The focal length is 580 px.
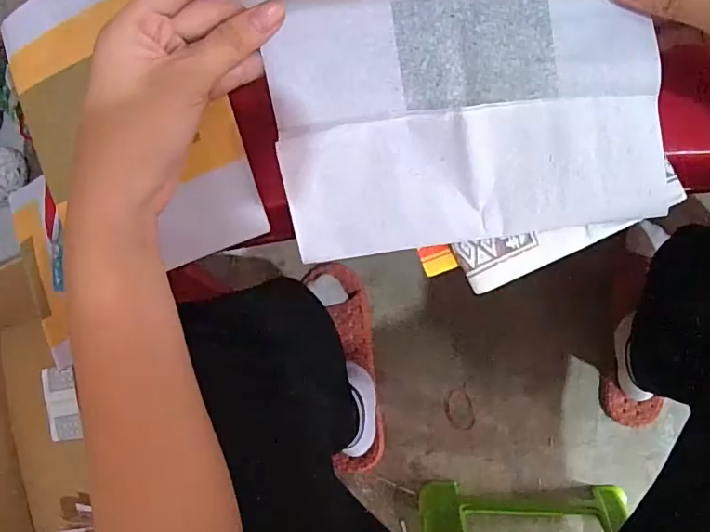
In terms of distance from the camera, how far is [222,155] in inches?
11.61

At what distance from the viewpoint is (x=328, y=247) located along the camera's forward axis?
0.938 ft

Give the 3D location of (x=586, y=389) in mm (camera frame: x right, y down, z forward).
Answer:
(306, 160, 703)

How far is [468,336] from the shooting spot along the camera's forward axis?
0.755 metres

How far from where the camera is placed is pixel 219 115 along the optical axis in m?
0.288

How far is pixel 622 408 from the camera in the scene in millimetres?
679

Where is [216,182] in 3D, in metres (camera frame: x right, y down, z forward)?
(-0.074, -0.046, 0.299)

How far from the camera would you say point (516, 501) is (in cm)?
71.4

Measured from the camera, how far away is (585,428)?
70.1 cm

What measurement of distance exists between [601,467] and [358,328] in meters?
0.385

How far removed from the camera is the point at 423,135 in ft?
0.852

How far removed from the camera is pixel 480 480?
0.722 m

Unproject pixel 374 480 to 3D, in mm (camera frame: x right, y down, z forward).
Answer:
(22, 290, 740)
